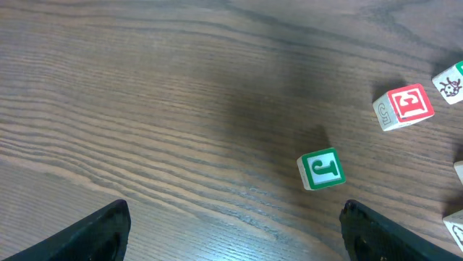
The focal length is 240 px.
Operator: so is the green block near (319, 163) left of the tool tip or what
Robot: nope
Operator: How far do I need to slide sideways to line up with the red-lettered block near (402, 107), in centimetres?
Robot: The left-right offset of the red-lettered block near (402, 107) with respect to the end effector is 14.5 centimetres to the right.
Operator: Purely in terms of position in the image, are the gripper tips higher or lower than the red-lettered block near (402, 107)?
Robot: The gripper tips are lower in the image.
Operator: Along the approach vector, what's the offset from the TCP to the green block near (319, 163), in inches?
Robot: Along the gripper's pointing direction, the green block near (319, 163) lies ahead of the fingertips by 3.7 inches.
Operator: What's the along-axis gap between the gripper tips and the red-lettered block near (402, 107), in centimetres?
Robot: To be level with the red-lettered block near (402, 107), the gripper must still advance 11.6 centimetres.
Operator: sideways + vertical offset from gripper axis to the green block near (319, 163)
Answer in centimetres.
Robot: To center the green block near (319, 163) on the tool axis, the gripper moves 7.3 centimetres to the right and 3.9 centimetres down.
